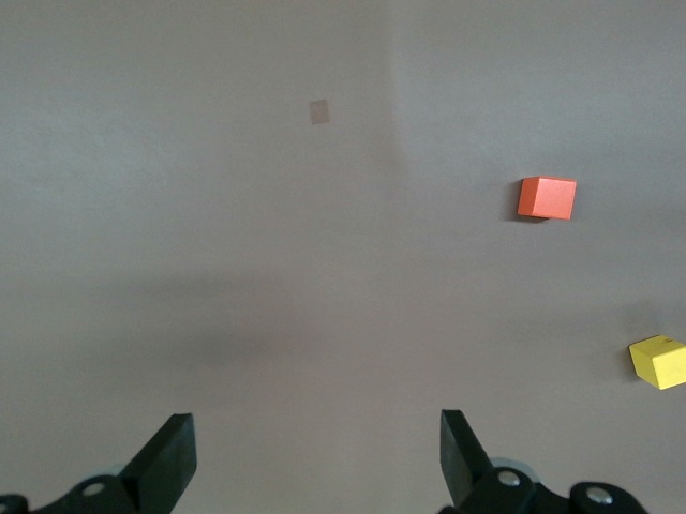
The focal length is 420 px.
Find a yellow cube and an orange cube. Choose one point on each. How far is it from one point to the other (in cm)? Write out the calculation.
Yellow cube: pixel (658, 358), depth ≈ 54.8 cm
Orange cube: pixel (547, 197), depth ≈ 51.4 cm
Gap in the image plane ≈ 26.6 cm
Depth gap = 54.8 - 51.4 = 3.4 cm
Total distance = √(gap in the image plane² + depth gap²) = √(26.6² + 3.4²) = 26.8 cm
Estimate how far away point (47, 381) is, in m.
0.599
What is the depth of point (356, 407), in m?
0.605
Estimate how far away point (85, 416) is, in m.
0.607
